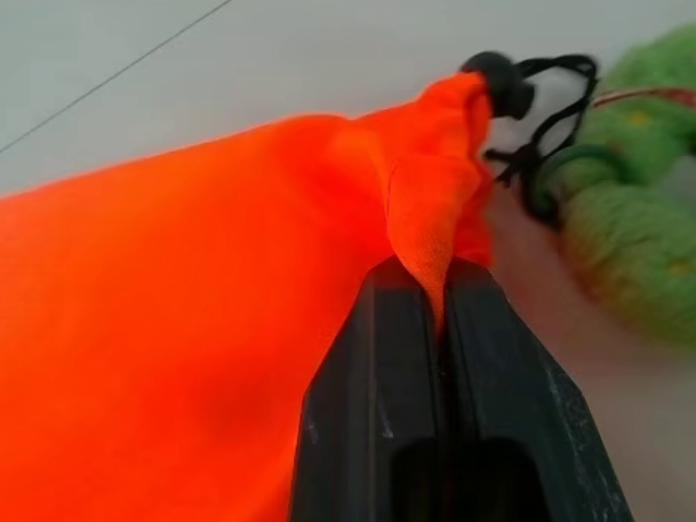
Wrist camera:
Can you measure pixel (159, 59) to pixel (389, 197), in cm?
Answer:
About 20.2 centimetres.
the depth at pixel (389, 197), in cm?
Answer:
Somewhere near 9.9 centimetres.
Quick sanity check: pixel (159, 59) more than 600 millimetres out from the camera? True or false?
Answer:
false
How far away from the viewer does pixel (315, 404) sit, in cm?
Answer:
Maybe 6.7 centimetres.
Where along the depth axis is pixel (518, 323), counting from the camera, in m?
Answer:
Roughly 0.072 metres from the viewpoint.
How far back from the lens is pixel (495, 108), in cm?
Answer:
I'd say 13.0 centimetres.
